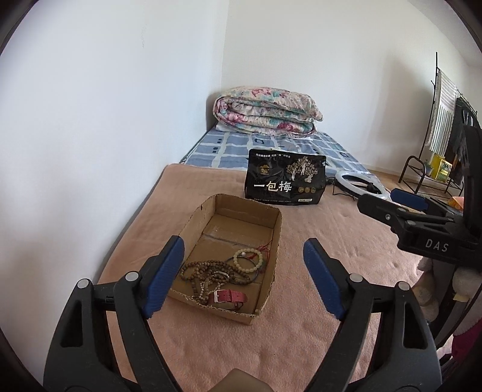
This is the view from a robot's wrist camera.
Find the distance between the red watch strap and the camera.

Roughly 23.1 cm.

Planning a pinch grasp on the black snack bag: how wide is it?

Roughly 15.4 cm.

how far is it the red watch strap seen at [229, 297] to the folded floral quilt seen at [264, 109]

Roughly 114.7 cm.

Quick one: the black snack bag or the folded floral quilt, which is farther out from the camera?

The folded floral quilt.

